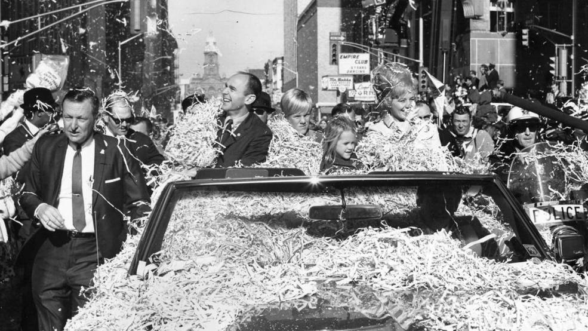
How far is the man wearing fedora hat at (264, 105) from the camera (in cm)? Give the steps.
Endpoints: (269, 95), (258, 116)
Real size ~ 22.9 cm
Size in pixels = sqrt((269 - 258)**2 + (116 - 95)**2) = 24 px
Focal length ~ 790 px
Distance from the camera = focal length * real size / size in pixels = 790 * 22.9 / 24 = 753.8 cm
